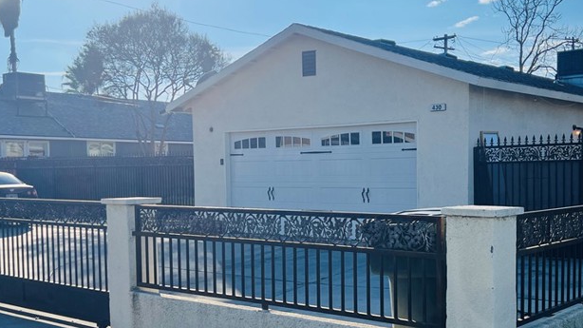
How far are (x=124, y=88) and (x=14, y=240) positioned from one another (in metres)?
30.4

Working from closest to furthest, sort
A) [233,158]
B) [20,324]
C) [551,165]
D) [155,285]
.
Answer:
[155,285], [20,324], [551,165], [233,158]

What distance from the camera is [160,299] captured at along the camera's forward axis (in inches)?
259

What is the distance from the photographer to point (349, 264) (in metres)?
11.0

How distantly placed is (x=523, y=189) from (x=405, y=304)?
689 centimetres

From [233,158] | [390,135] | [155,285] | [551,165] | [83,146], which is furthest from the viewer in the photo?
[83,146]

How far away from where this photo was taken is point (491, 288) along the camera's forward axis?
4253 mm

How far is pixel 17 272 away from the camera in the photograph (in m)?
8.94

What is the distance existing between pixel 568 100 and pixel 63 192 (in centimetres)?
2000

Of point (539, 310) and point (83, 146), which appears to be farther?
point (83, 146)

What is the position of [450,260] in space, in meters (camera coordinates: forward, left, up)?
(4.51, -1.08, -0.66)

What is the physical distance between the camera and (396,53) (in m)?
11.9

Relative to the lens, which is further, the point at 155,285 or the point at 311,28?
the point at 311,28

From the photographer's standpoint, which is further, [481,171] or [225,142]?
[225,142]

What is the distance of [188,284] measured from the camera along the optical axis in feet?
21.2

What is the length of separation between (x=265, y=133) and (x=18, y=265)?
6802 mm

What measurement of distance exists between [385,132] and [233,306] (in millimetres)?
7316

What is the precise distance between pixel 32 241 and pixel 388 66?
6.84 m

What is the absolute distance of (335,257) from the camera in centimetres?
1121

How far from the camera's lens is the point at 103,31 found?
37.8m

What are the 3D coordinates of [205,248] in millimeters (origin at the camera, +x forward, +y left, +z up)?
(6263, 781, -777)

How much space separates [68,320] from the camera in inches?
330

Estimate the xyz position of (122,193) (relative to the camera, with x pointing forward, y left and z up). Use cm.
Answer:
(2449, 589, -106)
